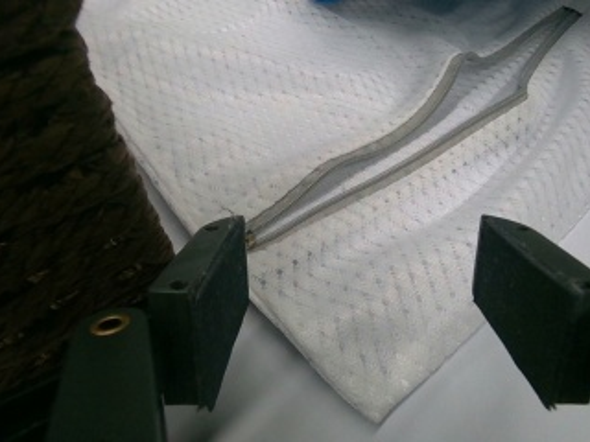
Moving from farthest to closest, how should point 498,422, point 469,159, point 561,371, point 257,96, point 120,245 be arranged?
point 257,96, point 469,159, point 498,422, point 120,245, point 561,371

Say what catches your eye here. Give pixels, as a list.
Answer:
- mesh (299, 111)

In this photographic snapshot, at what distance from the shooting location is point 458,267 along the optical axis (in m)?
0.14

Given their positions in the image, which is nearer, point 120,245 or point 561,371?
point 561,371

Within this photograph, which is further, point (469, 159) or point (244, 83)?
point (244, 83)

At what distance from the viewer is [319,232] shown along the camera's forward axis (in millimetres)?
150

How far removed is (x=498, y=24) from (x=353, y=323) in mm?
201

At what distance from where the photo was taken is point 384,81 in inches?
7.79

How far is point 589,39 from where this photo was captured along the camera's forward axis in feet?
0.68

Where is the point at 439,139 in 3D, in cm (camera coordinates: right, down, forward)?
(6.5, -3.7, 17.5)

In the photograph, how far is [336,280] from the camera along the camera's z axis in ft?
0.46

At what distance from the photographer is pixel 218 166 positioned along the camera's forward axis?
169 mm

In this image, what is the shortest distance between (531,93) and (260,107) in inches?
5.21

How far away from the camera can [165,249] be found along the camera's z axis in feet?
0.28

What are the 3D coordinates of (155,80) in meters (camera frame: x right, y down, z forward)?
(-0.065, -0.066, 0.192)

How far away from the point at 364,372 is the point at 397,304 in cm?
2.5

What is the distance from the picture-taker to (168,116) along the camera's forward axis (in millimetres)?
182

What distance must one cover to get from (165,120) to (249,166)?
1.80 inches
